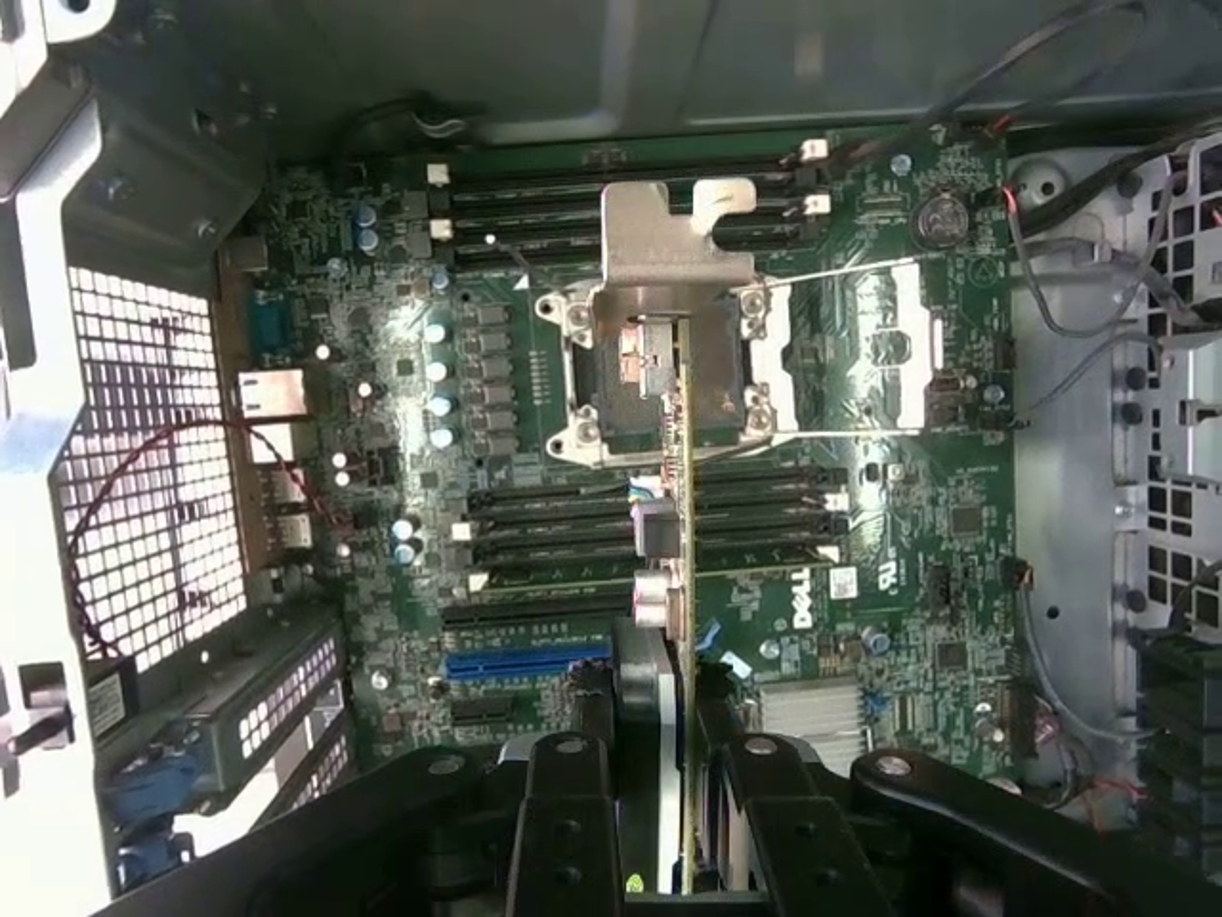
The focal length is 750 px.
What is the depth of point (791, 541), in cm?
30.9
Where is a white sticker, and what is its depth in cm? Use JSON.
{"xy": [107, 711], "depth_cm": 17.2}
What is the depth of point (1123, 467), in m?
0.33
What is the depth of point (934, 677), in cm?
32.1
